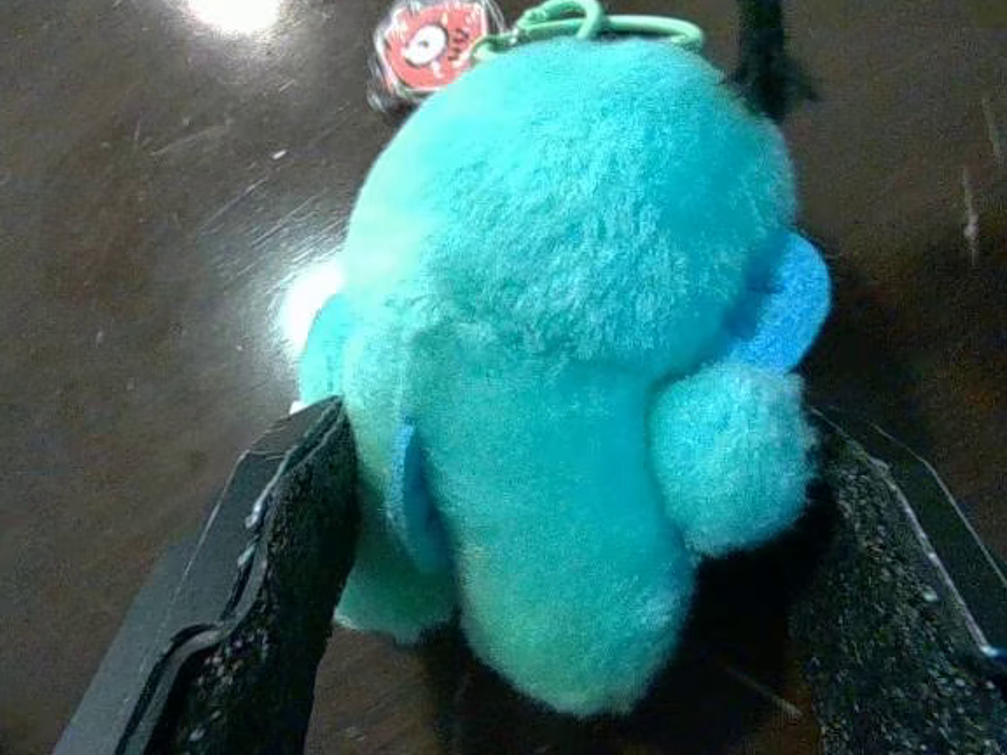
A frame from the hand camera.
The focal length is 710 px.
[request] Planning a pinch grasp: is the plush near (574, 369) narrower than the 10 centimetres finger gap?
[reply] yes
